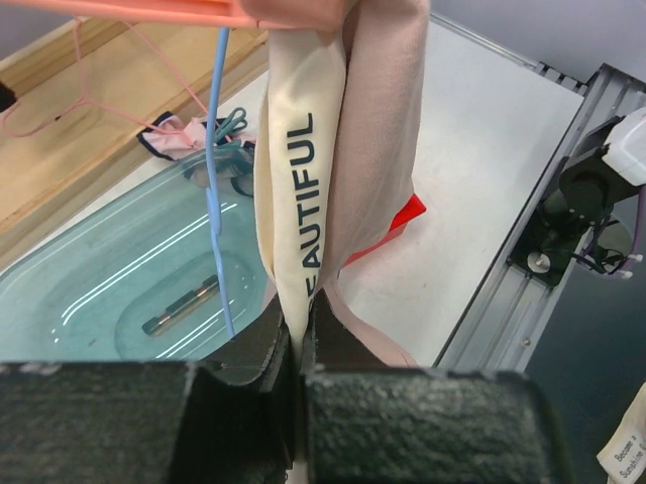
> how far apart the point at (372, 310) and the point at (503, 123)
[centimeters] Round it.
36
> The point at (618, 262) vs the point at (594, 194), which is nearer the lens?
point at (594, 194)
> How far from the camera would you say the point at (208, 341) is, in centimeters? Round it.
47
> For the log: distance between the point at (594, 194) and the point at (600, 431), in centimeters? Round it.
27
